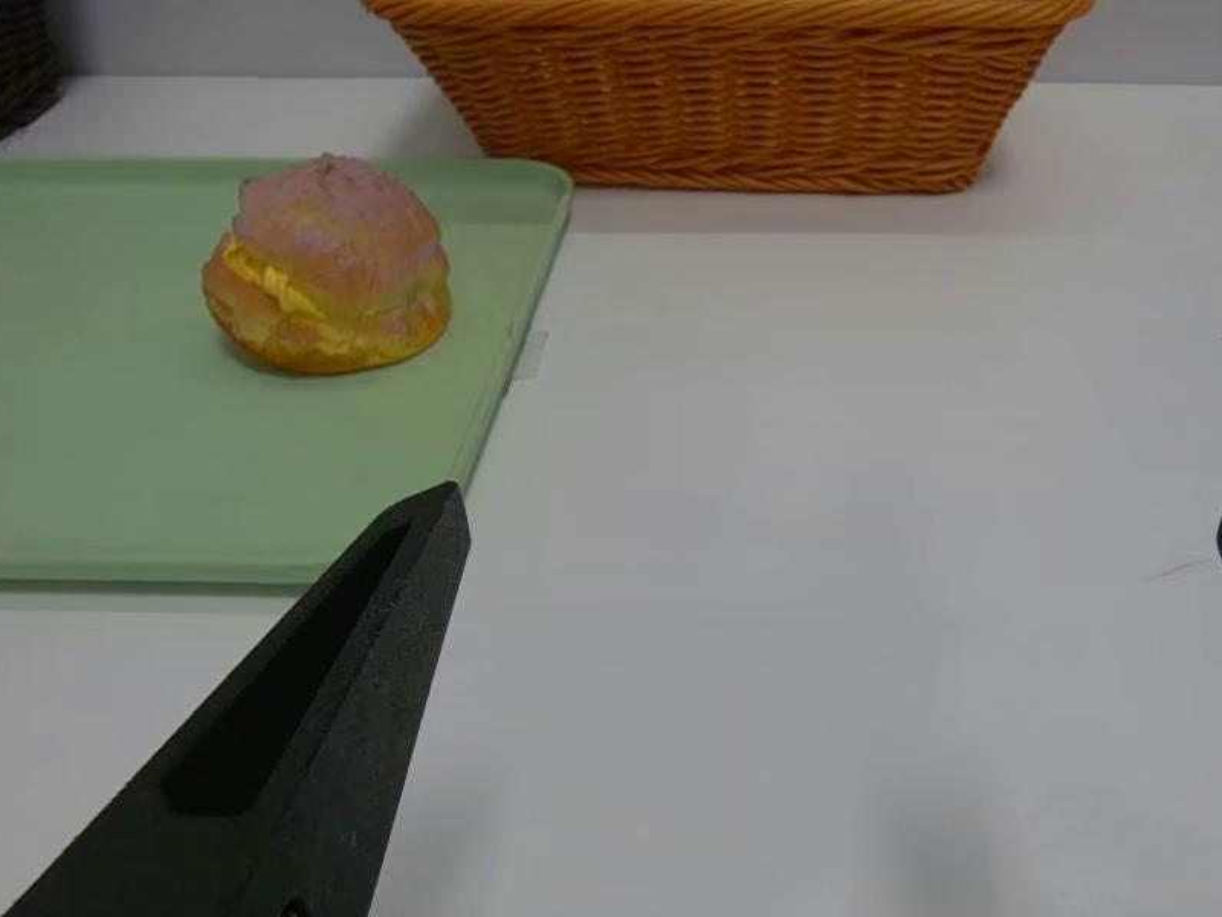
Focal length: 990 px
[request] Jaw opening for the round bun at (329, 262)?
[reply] 7.8 cm
